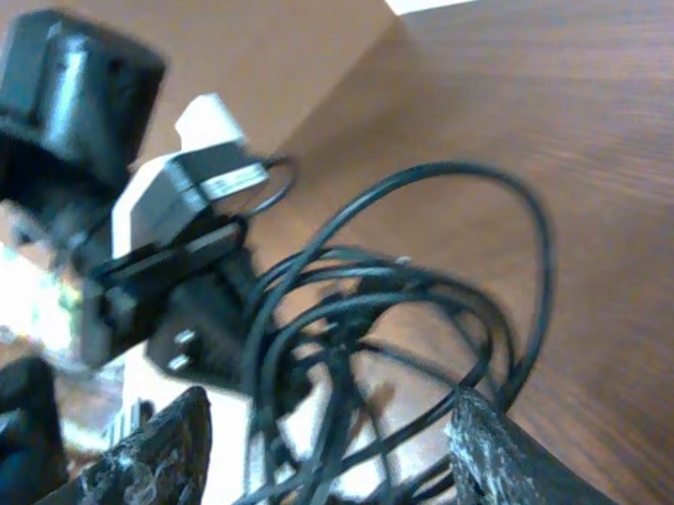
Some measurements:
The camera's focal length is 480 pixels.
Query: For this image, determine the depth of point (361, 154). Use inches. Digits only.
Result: 25.9
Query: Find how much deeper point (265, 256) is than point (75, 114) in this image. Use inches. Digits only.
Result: 17.3
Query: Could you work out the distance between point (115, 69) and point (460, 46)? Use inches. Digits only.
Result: 21.4
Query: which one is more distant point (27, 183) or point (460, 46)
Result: point (460, 46)
